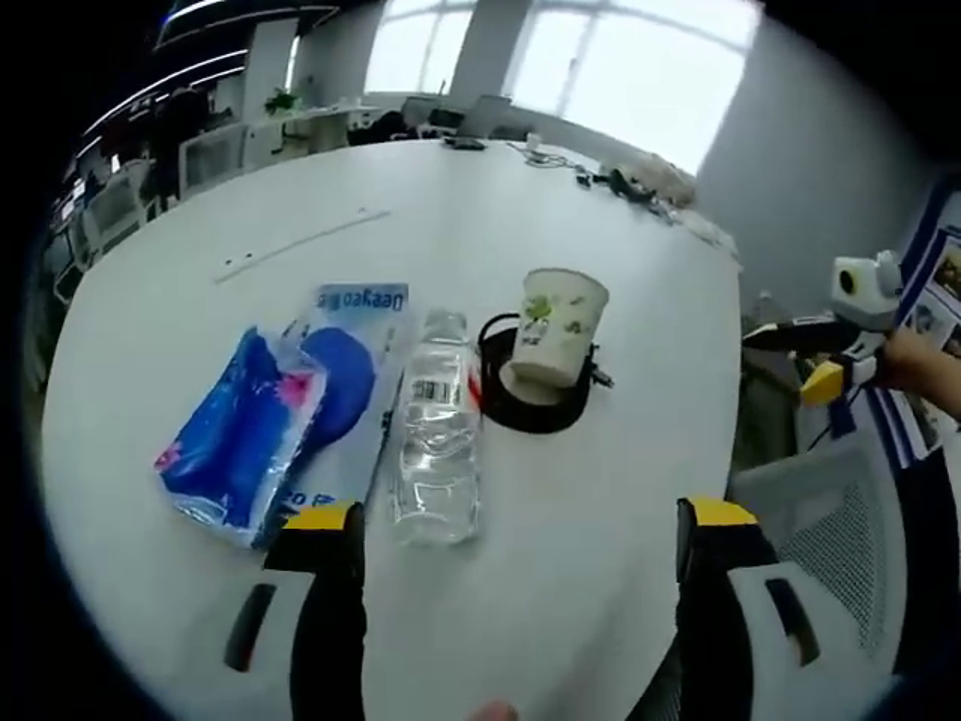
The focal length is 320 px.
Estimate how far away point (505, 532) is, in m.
0.184
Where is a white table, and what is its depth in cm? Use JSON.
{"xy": [601, 601], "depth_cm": 16.1}
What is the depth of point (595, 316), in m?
0.245
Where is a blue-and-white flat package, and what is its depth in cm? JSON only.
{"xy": [358, 383], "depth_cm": 21.3}
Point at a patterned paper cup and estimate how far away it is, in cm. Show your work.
Pixel: (557, 323)
Edges: (546, 387), (569, 270)
Size in the image = √((569 − 546)² + (387 − 270)²) = 119 px
Real size ≈ 9.4 cm
Depth = focal length × real size ÷ size in the image = 320 × 9.4 ÷ 119 = 25.3 cm
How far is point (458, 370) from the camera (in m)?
0.193
